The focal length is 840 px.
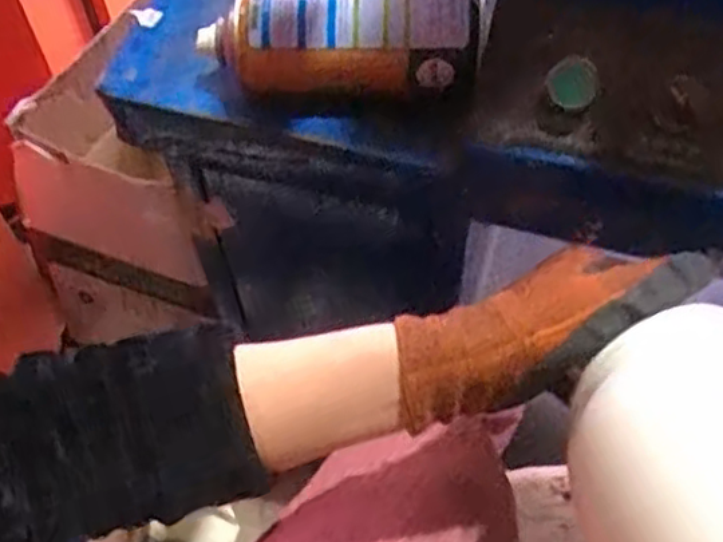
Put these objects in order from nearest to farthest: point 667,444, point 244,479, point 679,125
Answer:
point 667,444, point 244,479, point 679,125

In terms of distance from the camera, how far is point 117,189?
83.9cm

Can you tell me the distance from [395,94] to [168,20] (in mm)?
193

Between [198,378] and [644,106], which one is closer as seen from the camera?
[198,378]

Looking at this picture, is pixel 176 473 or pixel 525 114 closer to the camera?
pixel 176 473

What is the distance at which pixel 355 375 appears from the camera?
357 millimetres

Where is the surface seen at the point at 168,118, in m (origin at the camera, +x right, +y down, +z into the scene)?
(-0.132, -0.104, 0.571)

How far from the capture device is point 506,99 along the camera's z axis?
1.637 ft

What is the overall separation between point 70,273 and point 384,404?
0.715m

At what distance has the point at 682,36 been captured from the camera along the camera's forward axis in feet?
1.504

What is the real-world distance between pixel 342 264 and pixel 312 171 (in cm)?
11.5

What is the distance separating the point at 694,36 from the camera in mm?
457

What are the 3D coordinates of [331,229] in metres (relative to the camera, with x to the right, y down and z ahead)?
(-0.025, -0.034, 0.690)

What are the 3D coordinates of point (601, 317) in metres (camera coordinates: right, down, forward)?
(0.100, 0.019, 0.349)

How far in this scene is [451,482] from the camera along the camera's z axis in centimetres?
49.2

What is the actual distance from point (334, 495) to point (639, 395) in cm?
21.0

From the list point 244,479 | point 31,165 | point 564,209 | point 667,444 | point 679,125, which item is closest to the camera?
point 667,444

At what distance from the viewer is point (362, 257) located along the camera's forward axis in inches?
28.26

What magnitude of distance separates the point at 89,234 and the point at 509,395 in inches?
26.56

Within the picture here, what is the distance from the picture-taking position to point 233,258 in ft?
2.325

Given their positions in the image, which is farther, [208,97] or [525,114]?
[208,97]

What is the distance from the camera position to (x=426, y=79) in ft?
1.737

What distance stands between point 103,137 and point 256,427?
2.539 feet
